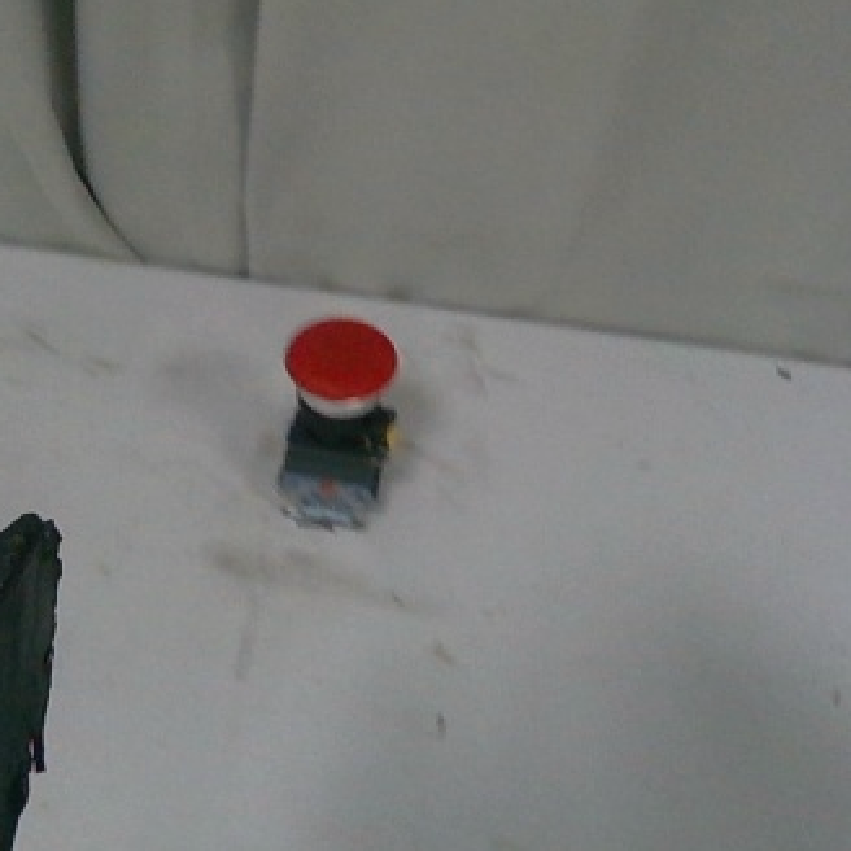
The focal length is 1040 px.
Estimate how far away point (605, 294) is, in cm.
46.1
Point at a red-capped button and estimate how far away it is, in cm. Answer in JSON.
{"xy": [338, 359], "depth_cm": 35.2}
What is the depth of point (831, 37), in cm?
34.9
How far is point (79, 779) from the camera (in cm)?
31.1
